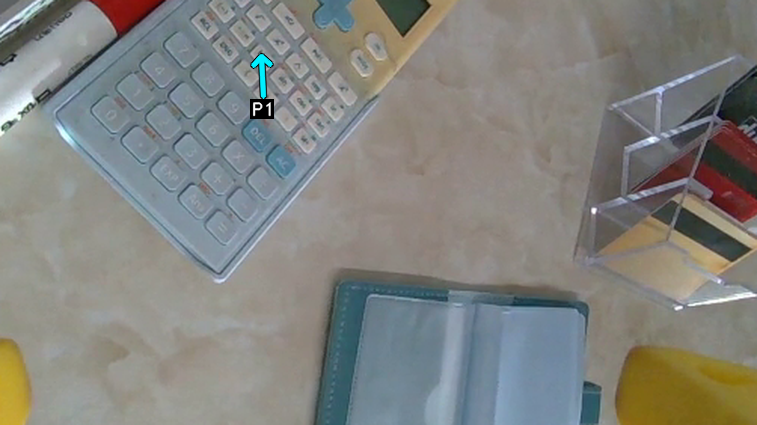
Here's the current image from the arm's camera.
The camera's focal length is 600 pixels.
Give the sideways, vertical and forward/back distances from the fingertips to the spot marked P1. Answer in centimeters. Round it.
2 cm to the left, 1 cm up and 13 cm forward
